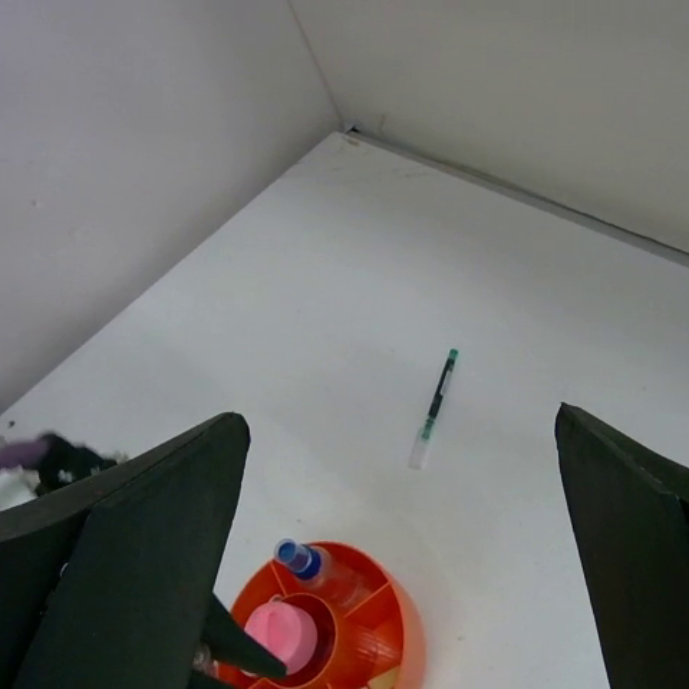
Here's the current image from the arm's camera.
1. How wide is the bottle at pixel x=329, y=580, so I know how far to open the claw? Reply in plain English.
About 2.9 cm.
